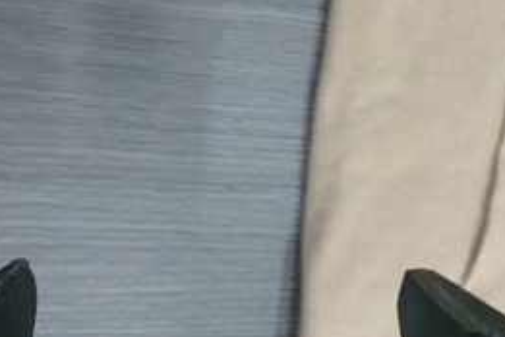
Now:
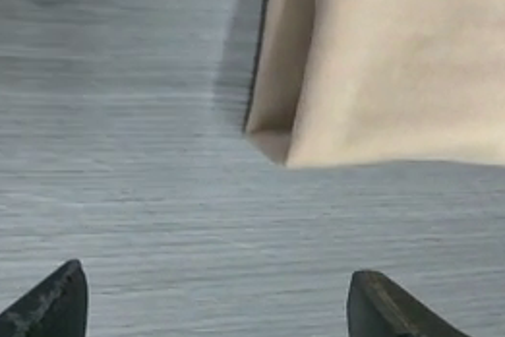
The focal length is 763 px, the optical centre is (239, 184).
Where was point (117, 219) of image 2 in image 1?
[219, 124]
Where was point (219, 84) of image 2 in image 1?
[307, 8]
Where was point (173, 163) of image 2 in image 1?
[267, 76]
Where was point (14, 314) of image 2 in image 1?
on the gripper
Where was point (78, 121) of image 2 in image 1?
[191, 31]
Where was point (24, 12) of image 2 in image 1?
out of view
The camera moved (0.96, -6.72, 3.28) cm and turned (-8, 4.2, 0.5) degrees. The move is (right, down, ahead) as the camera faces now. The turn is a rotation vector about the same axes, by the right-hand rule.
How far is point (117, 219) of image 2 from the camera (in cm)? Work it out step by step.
Match in image 1: (219, 124)
Lens distortion: small
Corrected for the turn = (219, 124) rotated by (8, -4.2, -0.5) degrees = (161, 15)
Parallax in y = 15 − 219 = -204 px
Pixels from centre = 15 − 184 = -169 px
Depth = (focal length × move down − pixels from centre × move ahead) / parallax = (763 × (-6.72) − (-169) × 3.28) / (-204) = (-5127.36 − (-554.32)) / (-204) = -4573.04 / (-204) = 22.4 cm
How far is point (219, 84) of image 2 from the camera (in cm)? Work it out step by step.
Match in image 1: (307, 8)
Lens distortion: small
Corrected for the turn = (307, 8) rotated by (8, -4.2, -0.5) degrees = (250, -108)
Parallax in y = -108 − 84 = -192 px
Pixels from centre = -108 − 184 = -292 px
Depth = (focal length × move down − pixels from centre × move ahead) / parallax = (763 × (-6.72) − (-292) × 3.28) / (-192) = (-5127.36 − (-957.76)) / (-192) = -4169.6 / (-192) = 21.7 cm
